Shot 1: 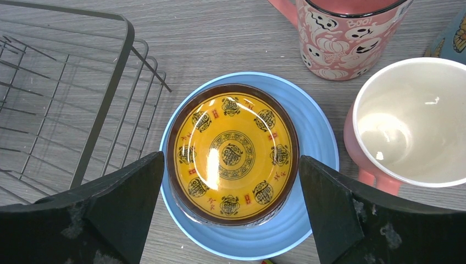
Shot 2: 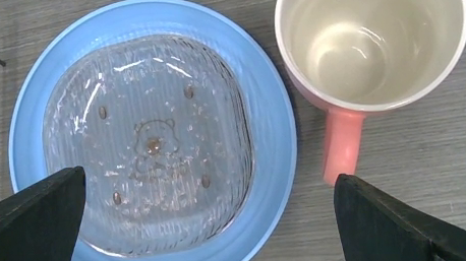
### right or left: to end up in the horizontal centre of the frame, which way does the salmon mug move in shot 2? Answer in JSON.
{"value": "left"}

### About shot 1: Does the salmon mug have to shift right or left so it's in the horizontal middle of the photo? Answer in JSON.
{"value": "left"}

